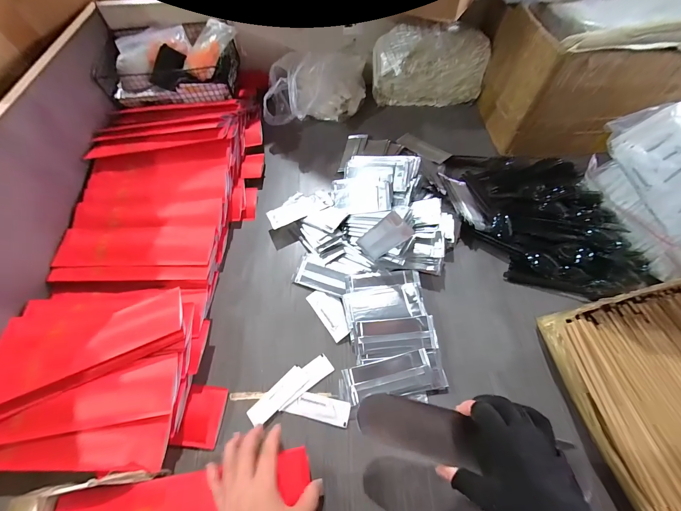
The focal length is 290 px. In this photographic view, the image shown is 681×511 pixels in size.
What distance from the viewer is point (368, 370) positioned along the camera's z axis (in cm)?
41.7

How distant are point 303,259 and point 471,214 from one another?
0.319 m

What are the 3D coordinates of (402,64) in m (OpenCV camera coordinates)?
(0.137, -0.421, 0.638)

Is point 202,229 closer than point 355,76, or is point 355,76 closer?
point 202,229

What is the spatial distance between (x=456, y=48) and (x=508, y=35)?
3.84 inches

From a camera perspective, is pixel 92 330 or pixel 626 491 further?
pixel 92 330

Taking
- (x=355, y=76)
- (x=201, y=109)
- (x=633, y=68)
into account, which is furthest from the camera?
(x=355, y=76)

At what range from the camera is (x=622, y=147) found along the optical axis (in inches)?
18.98

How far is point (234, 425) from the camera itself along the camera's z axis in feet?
1.300

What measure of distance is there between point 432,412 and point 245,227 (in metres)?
0.443

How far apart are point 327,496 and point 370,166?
1.622 ft

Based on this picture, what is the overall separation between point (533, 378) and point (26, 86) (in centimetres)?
92.2

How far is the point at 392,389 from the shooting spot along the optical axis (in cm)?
40.0

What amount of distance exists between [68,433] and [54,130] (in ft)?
1.632

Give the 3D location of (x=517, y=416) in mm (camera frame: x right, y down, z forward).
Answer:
(181, 165, 296)

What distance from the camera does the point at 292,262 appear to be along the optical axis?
526 millimetres

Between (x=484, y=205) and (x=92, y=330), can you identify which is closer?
(x=92, y=330)

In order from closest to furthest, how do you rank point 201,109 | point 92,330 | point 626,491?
point 626,491 → point 92,330 → point 201,109

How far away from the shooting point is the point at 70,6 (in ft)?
1.927

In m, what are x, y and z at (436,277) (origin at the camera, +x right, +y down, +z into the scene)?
(0.167, 0.038, 0.504)

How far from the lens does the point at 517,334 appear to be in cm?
45.3

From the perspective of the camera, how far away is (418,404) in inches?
13.19

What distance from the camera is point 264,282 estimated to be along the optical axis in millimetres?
506
